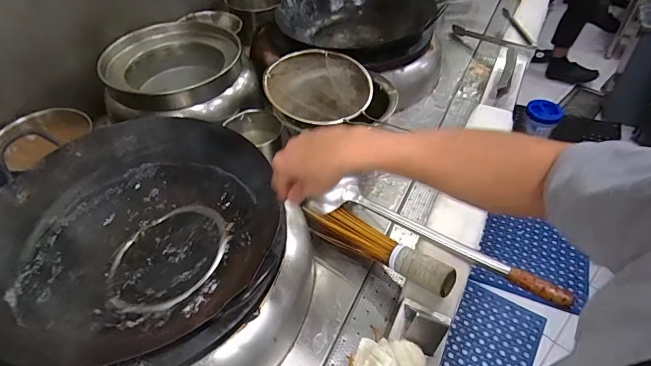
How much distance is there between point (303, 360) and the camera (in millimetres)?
632

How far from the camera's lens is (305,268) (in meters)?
0.743

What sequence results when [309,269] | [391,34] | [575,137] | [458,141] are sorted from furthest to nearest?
[575,137] → [391,34] → [309,269] → [458,141]

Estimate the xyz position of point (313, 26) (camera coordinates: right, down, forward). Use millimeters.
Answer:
(-35, -467, 1201)

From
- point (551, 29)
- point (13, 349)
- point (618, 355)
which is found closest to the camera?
point (618, 355)

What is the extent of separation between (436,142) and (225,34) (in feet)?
2.487

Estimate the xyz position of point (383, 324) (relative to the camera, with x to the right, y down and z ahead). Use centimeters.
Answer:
(9.6, 23.5, 67.0)

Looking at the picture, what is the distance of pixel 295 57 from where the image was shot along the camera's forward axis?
945mm

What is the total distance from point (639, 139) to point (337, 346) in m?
2.430

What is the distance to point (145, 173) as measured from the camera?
2.486 feet

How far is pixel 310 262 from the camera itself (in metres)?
0.745

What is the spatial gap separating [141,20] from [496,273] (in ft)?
3.917

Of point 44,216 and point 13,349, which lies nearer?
point 13,349

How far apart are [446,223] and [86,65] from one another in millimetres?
1016

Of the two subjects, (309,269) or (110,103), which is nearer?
(309,269)

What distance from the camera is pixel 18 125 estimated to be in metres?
0.841

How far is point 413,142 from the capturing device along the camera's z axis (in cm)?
42.5

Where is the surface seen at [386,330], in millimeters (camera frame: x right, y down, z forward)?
(101, 242, 664)

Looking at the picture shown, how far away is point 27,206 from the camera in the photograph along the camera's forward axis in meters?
0.651

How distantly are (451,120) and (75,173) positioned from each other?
82.8cm

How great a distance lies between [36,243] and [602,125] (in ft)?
8.298

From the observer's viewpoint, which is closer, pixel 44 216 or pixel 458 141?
pixel 458 141

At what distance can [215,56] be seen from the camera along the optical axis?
1.010 meters
